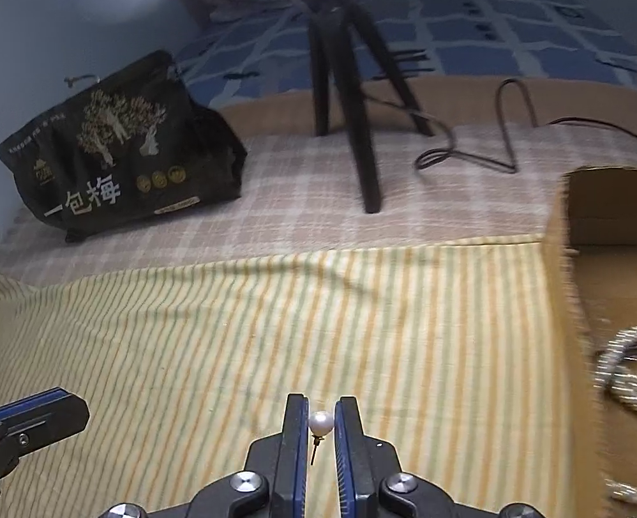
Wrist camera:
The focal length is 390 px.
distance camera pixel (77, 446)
22.4 cm.
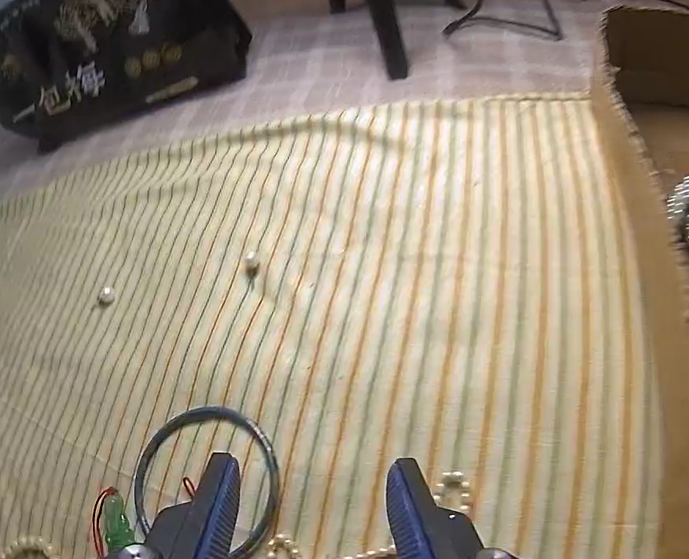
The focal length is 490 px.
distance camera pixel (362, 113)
27.8 cm.
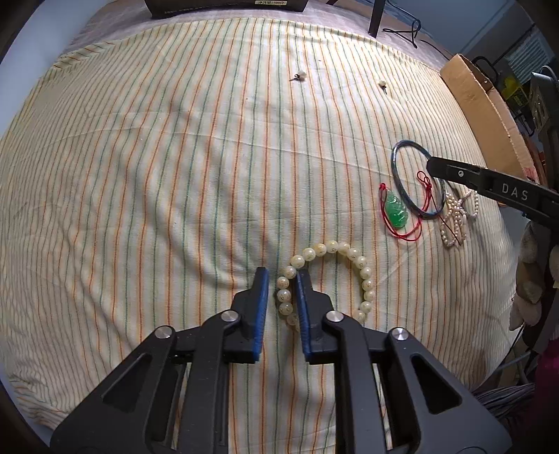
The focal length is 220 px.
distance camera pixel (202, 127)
12.9 cm.
